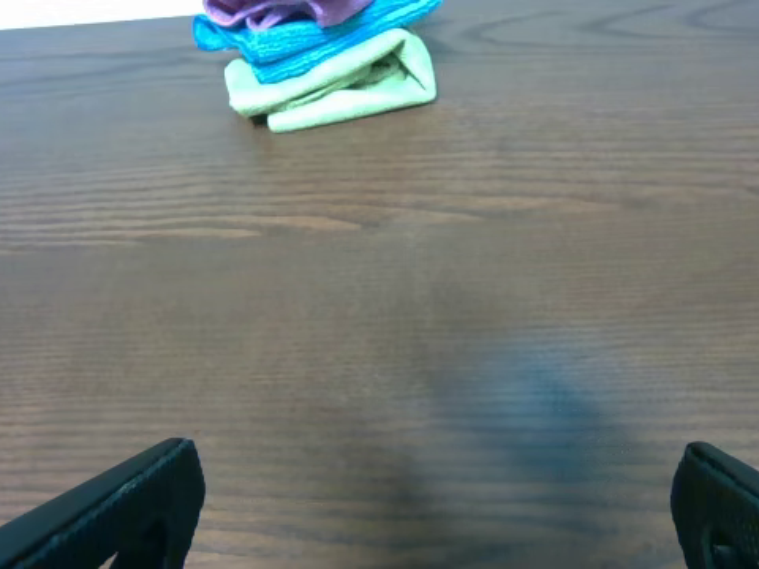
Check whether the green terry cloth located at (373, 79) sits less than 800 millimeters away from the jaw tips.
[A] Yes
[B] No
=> [A]
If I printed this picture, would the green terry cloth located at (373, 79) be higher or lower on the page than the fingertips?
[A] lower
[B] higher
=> [B]
